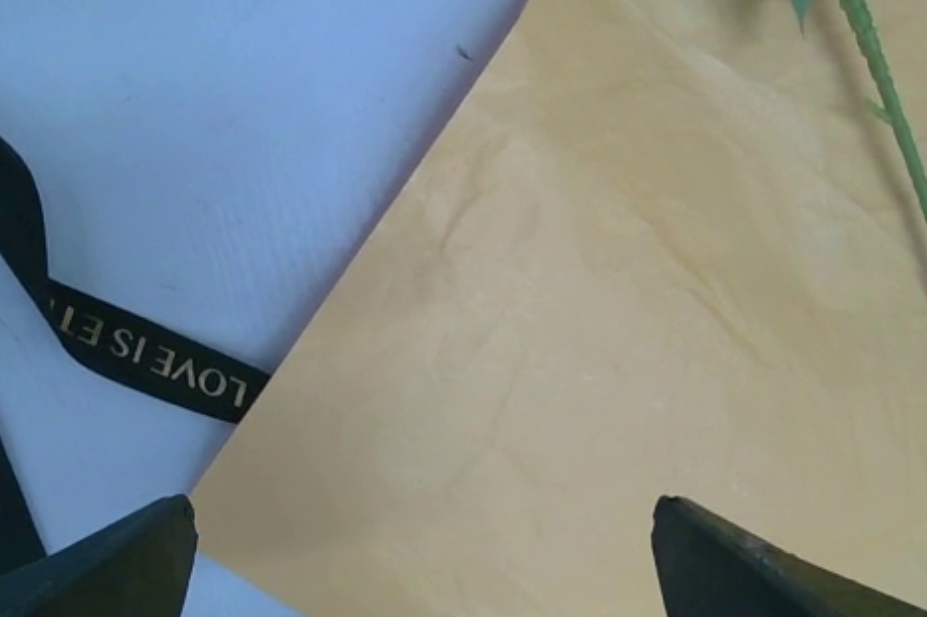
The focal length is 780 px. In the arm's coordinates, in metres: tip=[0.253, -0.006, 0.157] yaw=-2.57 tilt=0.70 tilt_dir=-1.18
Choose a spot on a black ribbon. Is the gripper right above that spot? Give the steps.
Black ribbon: at (128, 348)
Going straight down, the gripper lands at: (366, 396)
Error right in the image ≈ -0.083 m
Error up in the image ≈ 0.019 m
Image right, in the arm's axes = (cos(yaw), sin(yaw)) = (cos(-2.57), sin(-2.57)) = (-0.841, -0.541)
Image up, in the arm's axes = (-sin(yaw), cos(yaw)) = (0.541, -0.841)
Move = error right · image right + error up · image up = -0.083 · (-0.841, -0.541) + 0.019 · (0.541, -0.841) = (0.080, 0.029) m
Goal = tip + move = (0.253, -0.006) + (0.080, 0.029) = (0.333, 0.023) m
Length of the move = √(0.080² + 0.029²) = 0.085 m
Lined up (within 0.02 m)? 0.085 ≥ 0.02, so no
